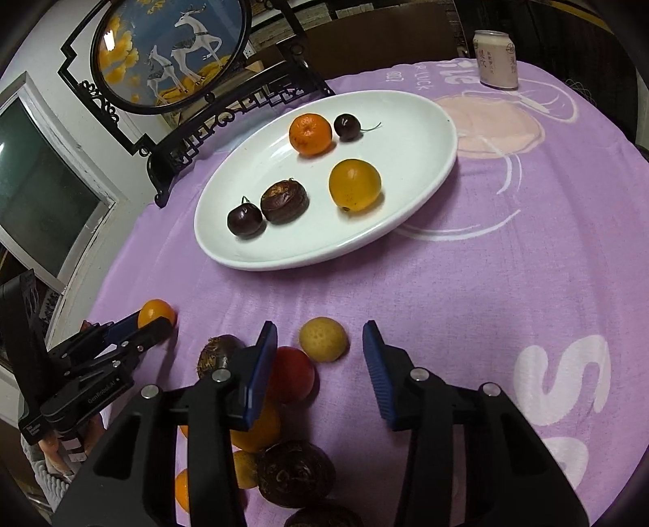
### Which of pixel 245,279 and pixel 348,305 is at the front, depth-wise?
pixel 348,305

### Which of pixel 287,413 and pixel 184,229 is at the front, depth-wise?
pixel 287,413

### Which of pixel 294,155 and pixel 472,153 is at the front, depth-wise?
pixel 472,153

